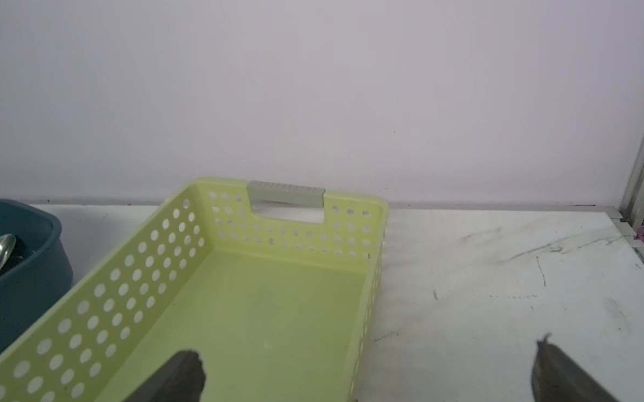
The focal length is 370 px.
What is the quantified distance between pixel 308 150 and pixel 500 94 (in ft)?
0.79

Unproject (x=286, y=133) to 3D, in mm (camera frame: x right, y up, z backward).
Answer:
(-43, 82, -466)

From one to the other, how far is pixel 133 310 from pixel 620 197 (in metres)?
0.55

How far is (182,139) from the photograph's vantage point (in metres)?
0.50

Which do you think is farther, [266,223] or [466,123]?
[466,123]

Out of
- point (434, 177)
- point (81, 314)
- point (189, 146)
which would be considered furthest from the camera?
point (189, 146)

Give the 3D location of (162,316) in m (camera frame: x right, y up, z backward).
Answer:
(-0.143, -0.095, -0.366)

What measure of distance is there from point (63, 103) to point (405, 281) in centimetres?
47.5

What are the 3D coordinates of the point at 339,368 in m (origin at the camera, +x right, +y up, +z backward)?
(0.016, -0.122, -0.306)

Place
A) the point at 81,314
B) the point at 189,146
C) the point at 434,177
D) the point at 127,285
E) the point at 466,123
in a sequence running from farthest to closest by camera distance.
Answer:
the point at 189,146, the point at 434,177, the point at 466,123, the point at 127,285, the point at 81,314

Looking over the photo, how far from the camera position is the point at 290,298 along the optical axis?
36.5 centimetres

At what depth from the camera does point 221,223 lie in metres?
0.41

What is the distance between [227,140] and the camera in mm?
486

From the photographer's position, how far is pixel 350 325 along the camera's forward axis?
13.16 inches

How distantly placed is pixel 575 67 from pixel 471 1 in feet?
0.44

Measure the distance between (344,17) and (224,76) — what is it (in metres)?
0.16

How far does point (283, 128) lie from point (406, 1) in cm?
20.4

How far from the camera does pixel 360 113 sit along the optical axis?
43.3 centimetres

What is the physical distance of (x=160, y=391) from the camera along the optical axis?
0.284 ft

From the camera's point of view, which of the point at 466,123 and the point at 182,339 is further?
the point at 466,123

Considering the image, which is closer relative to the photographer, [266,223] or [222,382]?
[222,382]

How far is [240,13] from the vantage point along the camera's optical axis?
393 millimetres

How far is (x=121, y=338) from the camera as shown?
331 millimetres
